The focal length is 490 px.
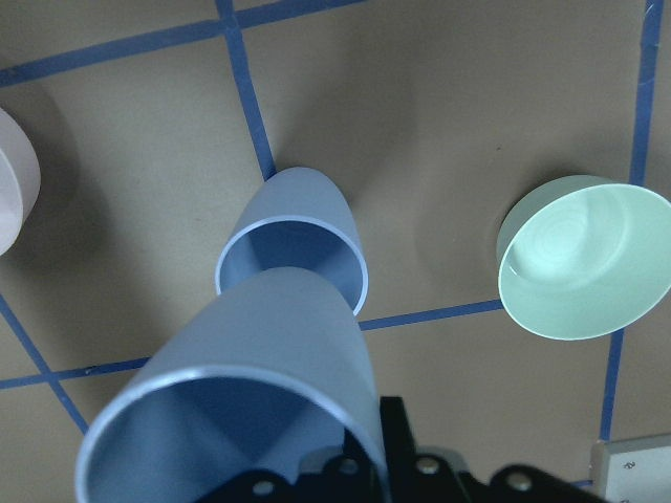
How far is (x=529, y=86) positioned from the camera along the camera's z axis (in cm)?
30.3

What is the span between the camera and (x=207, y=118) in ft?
1.024

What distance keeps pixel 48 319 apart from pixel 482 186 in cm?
35.2

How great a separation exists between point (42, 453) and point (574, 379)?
503 millimetres

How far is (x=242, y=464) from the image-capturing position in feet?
0.585

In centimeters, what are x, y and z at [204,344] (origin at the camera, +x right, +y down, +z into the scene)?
(-3.5, 2.4, 12.8)

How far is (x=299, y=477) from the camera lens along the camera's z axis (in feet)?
0.380

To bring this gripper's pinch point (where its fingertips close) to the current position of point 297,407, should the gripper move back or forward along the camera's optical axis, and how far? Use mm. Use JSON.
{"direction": "forward", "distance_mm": 36}

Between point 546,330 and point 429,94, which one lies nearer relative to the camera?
point 429,94

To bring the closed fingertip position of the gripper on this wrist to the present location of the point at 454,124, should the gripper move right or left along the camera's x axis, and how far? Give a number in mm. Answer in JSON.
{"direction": "right", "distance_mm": 63}

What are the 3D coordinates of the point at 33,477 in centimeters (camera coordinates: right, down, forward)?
(-30.9, 22.9, 49.1)

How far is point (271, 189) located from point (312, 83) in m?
0.074

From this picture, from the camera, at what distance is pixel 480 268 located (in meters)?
0.369

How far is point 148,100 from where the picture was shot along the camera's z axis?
30.6cm

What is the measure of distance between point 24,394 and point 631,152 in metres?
0.525

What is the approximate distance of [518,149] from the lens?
1.058 feet

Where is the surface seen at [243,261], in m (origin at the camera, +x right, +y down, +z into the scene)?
(-0.054, 0.006, 0.282)

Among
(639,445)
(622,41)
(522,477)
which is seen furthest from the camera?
(639,445)

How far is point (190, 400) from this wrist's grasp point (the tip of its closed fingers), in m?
0.067

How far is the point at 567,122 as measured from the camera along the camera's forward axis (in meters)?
0.314

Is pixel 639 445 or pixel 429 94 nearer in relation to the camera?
pixel 429 94

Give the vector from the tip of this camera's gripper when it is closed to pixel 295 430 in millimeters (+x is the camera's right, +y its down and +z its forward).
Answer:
(-28, 11, 27)

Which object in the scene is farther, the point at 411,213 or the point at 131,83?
the point at 411,213

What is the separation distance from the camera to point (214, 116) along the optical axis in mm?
311

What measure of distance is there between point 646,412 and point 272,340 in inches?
17.85

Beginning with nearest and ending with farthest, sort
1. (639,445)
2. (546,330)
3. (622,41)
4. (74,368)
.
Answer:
(622,41), (546,330), (74,368), (639,445)
